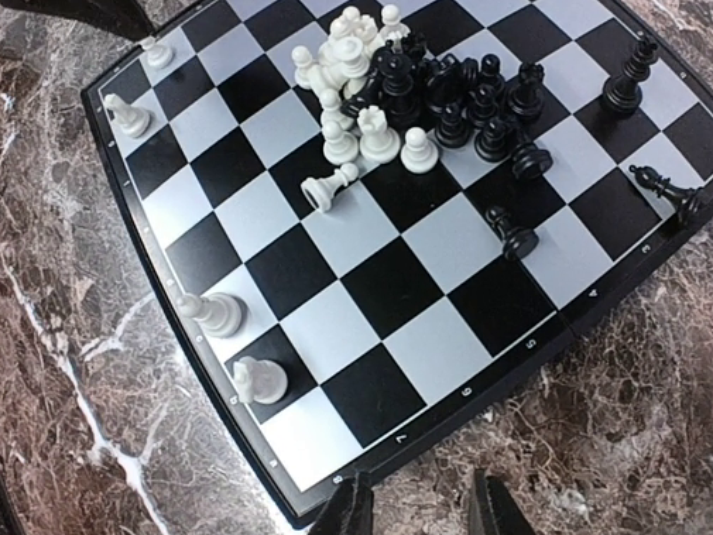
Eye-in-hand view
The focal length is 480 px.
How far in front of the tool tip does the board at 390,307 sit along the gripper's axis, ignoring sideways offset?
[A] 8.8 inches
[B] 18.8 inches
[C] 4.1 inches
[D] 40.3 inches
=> [C] 4.1 inches
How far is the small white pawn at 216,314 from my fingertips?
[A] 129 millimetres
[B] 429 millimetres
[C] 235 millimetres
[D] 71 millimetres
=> [A] 129 millimetres
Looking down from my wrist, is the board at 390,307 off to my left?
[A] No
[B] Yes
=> [B] Yes
